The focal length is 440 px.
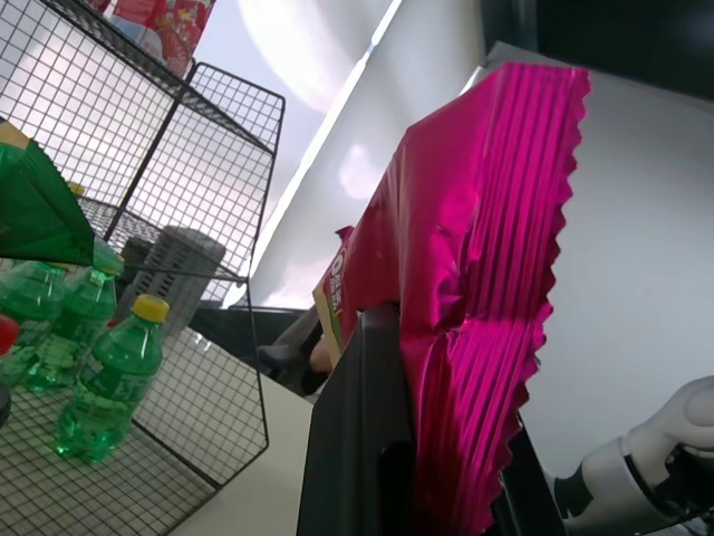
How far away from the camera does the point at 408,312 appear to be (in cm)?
7.4

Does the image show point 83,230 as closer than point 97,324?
Yes

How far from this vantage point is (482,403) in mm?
63

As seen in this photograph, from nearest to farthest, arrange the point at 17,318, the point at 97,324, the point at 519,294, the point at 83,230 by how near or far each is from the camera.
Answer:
1. the point at 519,294
2. the point at 83,230
3. the point at 17,318
4. the point at 97,324

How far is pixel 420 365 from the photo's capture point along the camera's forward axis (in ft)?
0.23

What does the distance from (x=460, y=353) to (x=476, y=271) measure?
1.3 cm

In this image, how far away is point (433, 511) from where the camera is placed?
0.07m

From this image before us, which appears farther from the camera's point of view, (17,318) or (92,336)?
(92,336)

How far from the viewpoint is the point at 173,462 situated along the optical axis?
1.492ft

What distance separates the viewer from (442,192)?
74mm

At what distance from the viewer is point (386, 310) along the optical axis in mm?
90

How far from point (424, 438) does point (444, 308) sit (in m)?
0.02

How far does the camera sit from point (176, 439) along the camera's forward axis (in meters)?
0.49

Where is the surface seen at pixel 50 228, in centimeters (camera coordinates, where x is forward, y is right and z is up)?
(19.6, -13.8, 2.0)

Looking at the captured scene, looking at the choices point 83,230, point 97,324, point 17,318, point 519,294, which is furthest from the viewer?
point 97,324

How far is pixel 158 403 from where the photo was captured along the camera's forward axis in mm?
537

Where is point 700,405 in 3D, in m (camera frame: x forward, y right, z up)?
(0.318, 0.254, -0.098)

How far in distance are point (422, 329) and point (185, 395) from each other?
1.945 feet

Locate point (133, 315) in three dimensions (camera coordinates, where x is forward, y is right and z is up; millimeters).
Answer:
(392, -201, -39)

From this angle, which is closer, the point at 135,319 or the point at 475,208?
the point at 475,208

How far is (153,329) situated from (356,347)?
0.37 metres

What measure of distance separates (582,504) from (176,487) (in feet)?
1.22

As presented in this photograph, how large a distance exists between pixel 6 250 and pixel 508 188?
8.93 inches
